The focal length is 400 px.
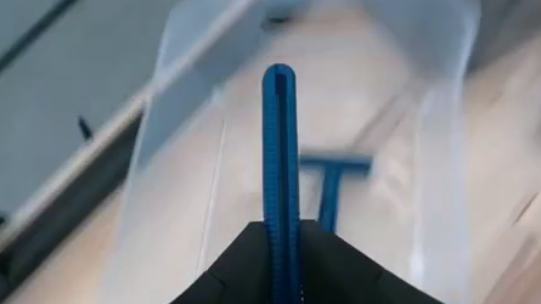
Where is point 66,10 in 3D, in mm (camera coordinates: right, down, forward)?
(-835, -578, 1568)

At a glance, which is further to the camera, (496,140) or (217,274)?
(496,140)

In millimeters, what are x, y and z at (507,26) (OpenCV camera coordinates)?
(134, -71, 230)

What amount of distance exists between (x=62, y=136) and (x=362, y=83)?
134.1cm

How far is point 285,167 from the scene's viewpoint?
0.351ft

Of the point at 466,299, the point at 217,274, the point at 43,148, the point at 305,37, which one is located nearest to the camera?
the point at 217,274

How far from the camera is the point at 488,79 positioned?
9.39 inches

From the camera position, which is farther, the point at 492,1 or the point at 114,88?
the point at 114,88

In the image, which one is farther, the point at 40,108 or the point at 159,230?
the point at 40,108

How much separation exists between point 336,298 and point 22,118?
1629mm

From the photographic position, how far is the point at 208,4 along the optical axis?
0.204 meters

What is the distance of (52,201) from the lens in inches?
9.55

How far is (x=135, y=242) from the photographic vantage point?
0.238m

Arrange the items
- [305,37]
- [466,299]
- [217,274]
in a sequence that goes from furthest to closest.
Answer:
[305,37]
[466,299]
[217,274]

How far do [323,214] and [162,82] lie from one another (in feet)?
0.392

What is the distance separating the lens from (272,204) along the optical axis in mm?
105

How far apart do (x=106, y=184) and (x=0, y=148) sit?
1427mm

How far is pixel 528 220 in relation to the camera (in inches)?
8.17

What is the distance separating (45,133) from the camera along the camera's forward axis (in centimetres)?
135.8

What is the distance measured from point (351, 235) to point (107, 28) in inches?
59.71

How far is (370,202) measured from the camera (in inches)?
8.79

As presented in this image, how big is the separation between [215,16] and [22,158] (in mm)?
1406

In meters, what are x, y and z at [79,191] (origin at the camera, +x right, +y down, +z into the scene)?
(-0.120, 0.025, 0.240)
